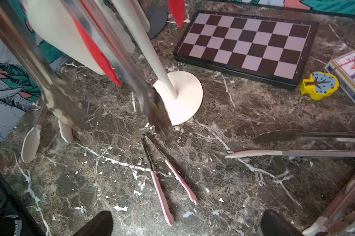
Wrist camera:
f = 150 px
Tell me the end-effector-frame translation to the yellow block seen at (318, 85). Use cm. For the tool tip to get to the yellow block seen at (318, 85), move it 25.0 centimetres right, 3.5 centimetres up and 22.8 centimetres forward.
